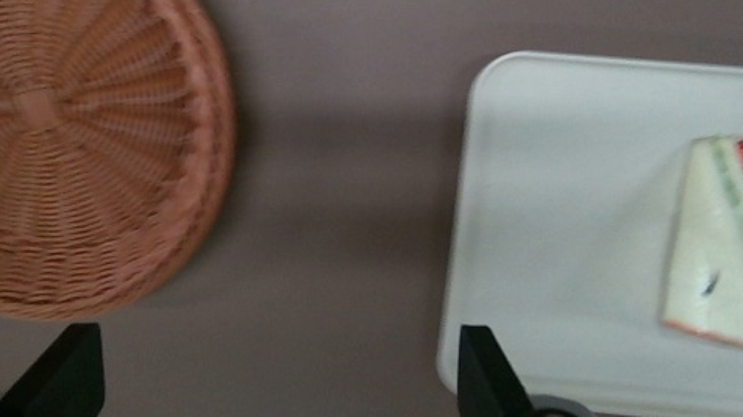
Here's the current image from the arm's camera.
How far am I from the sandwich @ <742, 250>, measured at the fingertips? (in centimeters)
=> 36.0 cm
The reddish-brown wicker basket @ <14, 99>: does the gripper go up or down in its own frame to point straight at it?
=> Up
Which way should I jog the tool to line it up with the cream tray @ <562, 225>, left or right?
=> Right
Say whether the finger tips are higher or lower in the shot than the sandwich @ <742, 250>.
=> Lower
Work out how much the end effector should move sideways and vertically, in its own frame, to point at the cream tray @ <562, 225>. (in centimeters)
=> Right: 18.3 cm, down: 5.8 cm
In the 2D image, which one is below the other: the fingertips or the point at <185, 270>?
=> The fingertips
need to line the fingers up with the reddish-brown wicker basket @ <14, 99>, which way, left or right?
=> Left
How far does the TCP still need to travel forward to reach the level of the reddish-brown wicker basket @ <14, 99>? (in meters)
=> 0.285 m
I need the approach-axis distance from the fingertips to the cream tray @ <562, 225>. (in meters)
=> 0.271 m
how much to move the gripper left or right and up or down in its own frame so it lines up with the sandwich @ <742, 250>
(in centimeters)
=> Right: 28.0 cm, down: 5.8 cm
